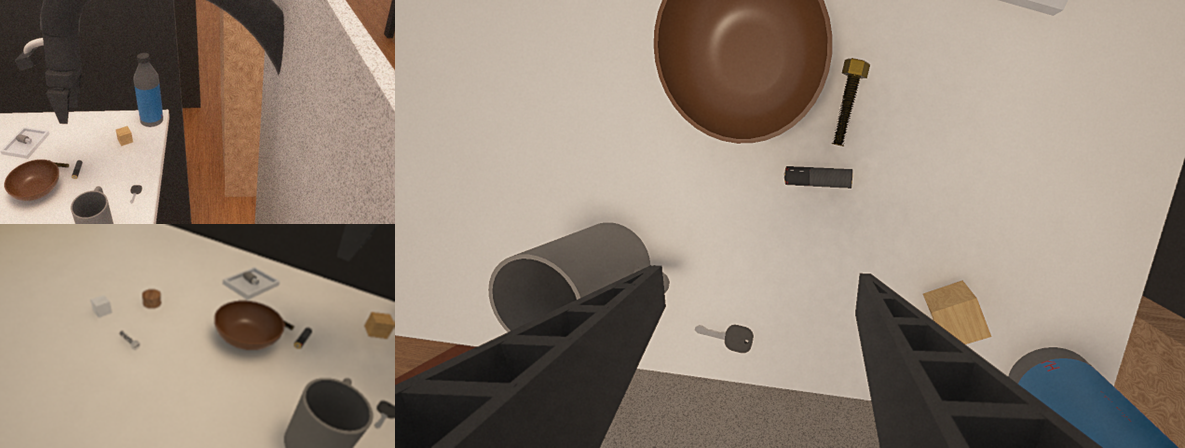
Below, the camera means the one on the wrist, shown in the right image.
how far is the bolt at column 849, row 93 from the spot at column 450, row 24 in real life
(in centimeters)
32.5 centimeters.
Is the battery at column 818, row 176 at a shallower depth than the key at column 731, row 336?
Yes.
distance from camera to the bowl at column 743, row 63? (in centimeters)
26.6 centimeters.
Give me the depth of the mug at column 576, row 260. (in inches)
9.7 inches.
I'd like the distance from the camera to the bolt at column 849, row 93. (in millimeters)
254 millimeters.
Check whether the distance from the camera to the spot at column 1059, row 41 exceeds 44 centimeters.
No.
